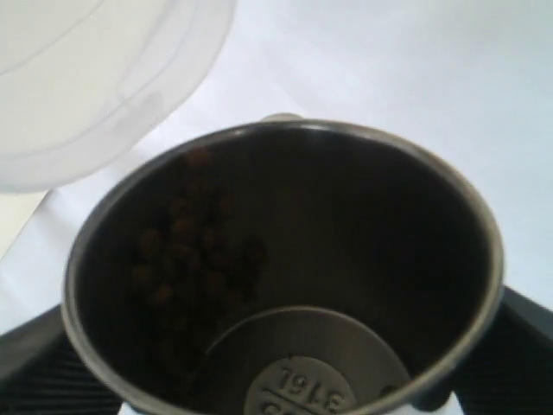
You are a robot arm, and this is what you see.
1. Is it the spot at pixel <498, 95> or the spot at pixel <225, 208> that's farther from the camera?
The spot at pixel <498, 95>.
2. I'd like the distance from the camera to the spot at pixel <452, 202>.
About 91 millimetres.
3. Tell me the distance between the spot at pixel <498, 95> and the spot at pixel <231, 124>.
About 213 millimetres.
